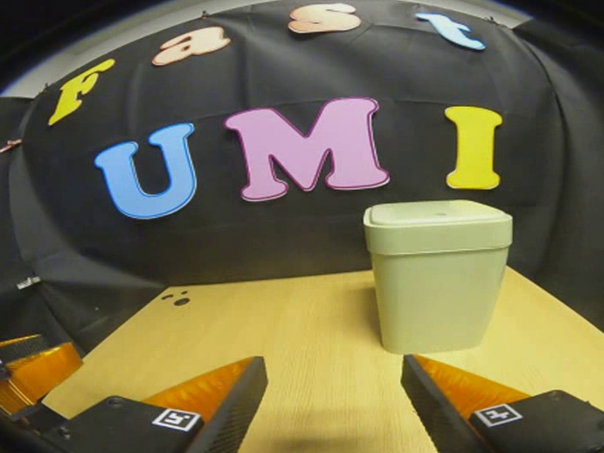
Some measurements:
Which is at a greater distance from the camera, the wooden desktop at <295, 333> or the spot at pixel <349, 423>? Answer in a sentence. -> The more distant is the wooden desktop at <295, 333>.
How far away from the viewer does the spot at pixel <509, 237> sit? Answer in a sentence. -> It's 28.1 centimeters away.
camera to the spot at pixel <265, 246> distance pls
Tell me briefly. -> Close to 74.9 centimeters.
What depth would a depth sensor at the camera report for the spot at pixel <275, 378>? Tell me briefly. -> 37.8 centimeters or so.
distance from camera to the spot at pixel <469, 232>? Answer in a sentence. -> Its depth is about 29.8 centimeters.
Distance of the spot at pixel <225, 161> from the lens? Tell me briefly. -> Looks like 64.1 centimeters.
